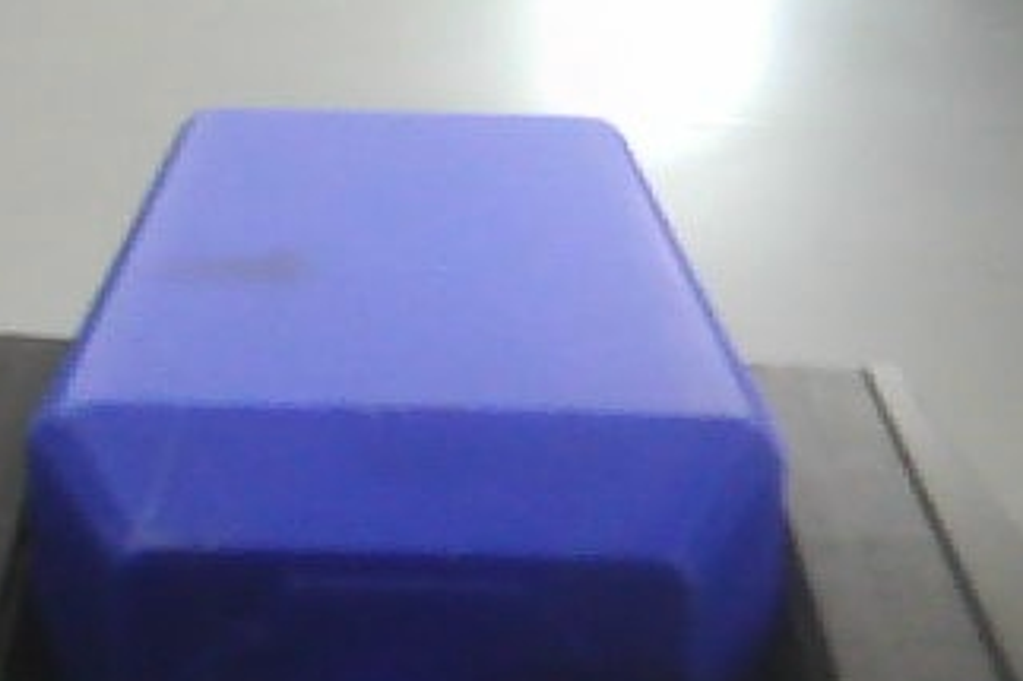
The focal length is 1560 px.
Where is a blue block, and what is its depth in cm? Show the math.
Location: (406, 467)
Edge pixels: (33, 530), (783, 530)
Apparent span = 783 - 33 = 750 px
Real span ≈ 4.2 cm
Depth = focal length × real span / apparent span = 1560 × 4.2 / 750 = 8.7 cm
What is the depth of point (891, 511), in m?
0.09
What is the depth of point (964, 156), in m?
1.98
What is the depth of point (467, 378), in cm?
9.0
